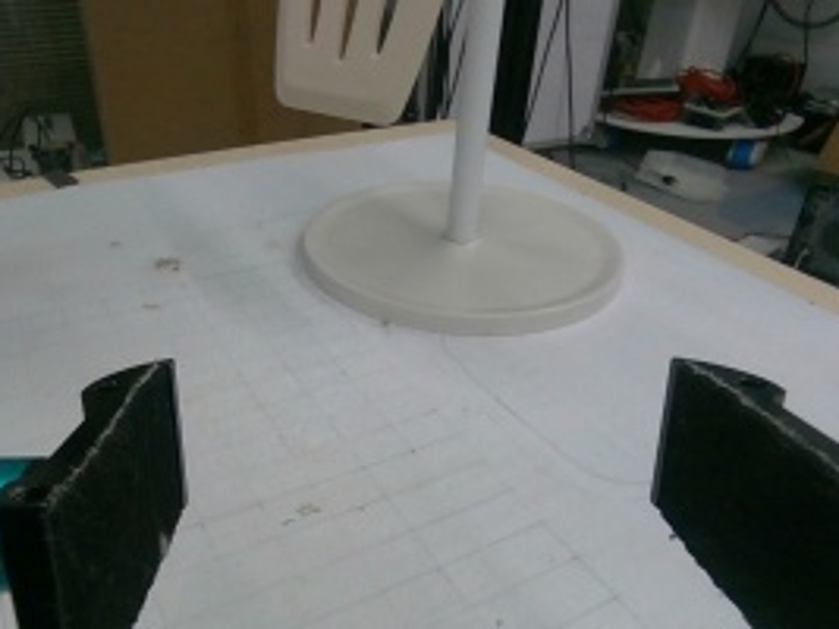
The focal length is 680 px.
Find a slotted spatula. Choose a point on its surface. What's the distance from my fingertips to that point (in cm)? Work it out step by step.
Where the fingertips would meet: at (401, 429), depth ≈ 11.2 cm
Slotted spatula: at (350, 48), depth ≈ 26.9 cm
Ahead = object depth - fingertip depth = 26.9 - 11.2 = 15.7 cm
Right of the fingertips ≈ -0.7 cm
Down from the fingertips ≈ -13.9 cm
Straight-line distance = sqrt(ahead^2 + right^2 + down^2) = sqrt(15.7^2 + (-0.7)^2 + (-13.9)^2) = 21.0 cm
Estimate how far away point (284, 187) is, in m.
0.565
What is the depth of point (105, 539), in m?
0.075
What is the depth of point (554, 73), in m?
2.377
